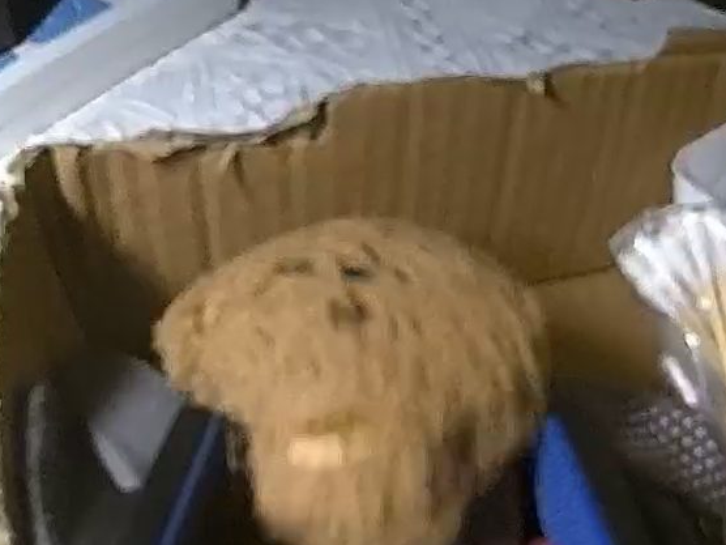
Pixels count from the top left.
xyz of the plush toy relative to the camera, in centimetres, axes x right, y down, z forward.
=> 0.0, 1.7, 10.6
